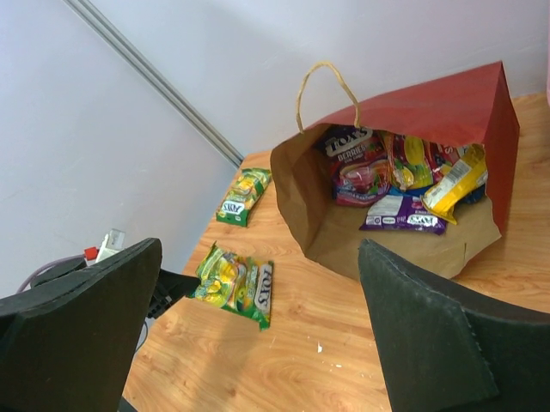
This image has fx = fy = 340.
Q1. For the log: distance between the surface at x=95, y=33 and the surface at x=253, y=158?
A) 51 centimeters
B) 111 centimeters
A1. A

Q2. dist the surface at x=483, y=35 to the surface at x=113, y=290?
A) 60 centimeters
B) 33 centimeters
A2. A

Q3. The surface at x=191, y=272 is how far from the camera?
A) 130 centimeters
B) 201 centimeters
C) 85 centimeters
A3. C

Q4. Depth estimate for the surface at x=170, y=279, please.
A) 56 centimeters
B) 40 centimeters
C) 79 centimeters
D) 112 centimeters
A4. A

